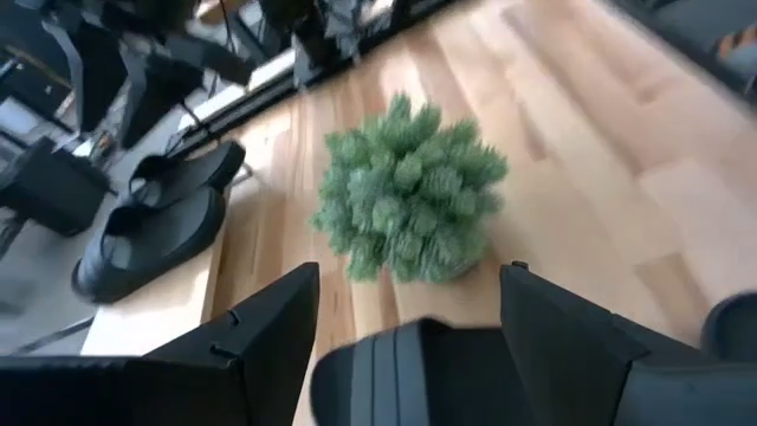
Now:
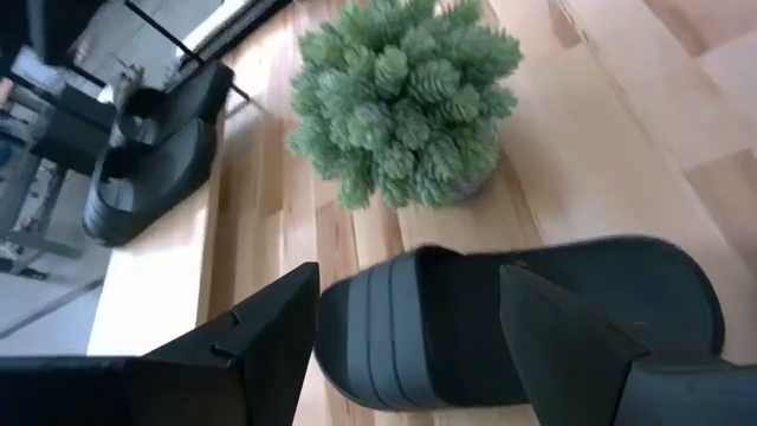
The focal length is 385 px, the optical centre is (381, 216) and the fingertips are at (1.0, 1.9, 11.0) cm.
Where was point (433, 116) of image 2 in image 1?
[439, 210]
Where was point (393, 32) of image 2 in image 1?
[408, 142]
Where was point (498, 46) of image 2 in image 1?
[492, 161]
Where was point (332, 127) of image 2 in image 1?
[355, 212]
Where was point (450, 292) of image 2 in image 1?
[447, 360]
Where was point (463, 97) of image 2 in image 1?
[463, 197]
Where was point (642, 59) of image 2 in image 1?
[596, 176]
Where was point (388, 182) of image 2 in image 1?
[398, 260]
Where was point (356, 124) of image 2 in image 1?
[380, 213]
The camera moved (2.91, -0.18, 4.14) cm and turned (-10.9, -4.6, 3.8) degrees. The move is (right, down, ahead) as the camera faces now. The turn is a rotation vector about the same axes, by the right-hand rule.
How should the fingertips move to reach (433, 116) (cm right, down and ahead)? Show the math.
Match in image 1: (439, 210)
Lens distortion: small
Corrected for the turn = (439, 210) rotated by (10.9, 4.6, -3.8) degrees = (470, 130)
Disparity in x = 470 − 433 = 37 px
Pixels from centre = 470 − 381 = 89 px
Depth = (focal length × move right − pixels from centre × move ahead) / disparity = (385 × 2.91 − 89 × 4.14) / 37 = (1120.35 − 368.46) / 37 = 751.89 / 37 = 20.3 cm
Right of the camera = (x − centre x) × depth / focal length = (433 − 381) × 20.3 / 385 = 2.7 cm
Down from the camera = (y − centre y) × depth / focal length = (116 − 216) × 20.3 / 385 = -5.3 cm
Offset = (right, down, depth) − fingertips = (2.7, -5.3, 20.3) − (1.0, 1.9, 11.0) = (1.7, -7.2, 9.3) cm
Between the fingers? no
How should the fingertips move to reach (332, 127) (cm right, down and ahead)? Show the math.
Match in image 1: (355, 212)
Lens distortion: small
Corrected for the turn = (355, 212) rotated by (10.9, 4.6, -3.8) degrees = (383, 139)
Disparity in x = 383 − 332 = 51 px
Pixels from centre = 383 − 381 = 2 px
Depth = (focal length × move right − pixels from centre × move ahead) / disparity = (385 × 2.91 − 2 × 4.14) / 51 = (1120.35 − 8.28) / 51 = 1112.07 / 51 = 21.8 cm
Right of the camera = (x − centre x) × depth / focal length = (332 − 381) × 21.8 / 385 = -2.8 cm
Down from the camera = (y − centre y) × depth / focal length = (127 − 216) × 21.8 / 385 = -5.0 cm
Offset = (right, down, depth) − fingertips = (-2.8, -5.0, 21.8) − (1.0, 1.9, 11.0) = (-3.8, -6.9, 10.8) cm
Between the fingers? no
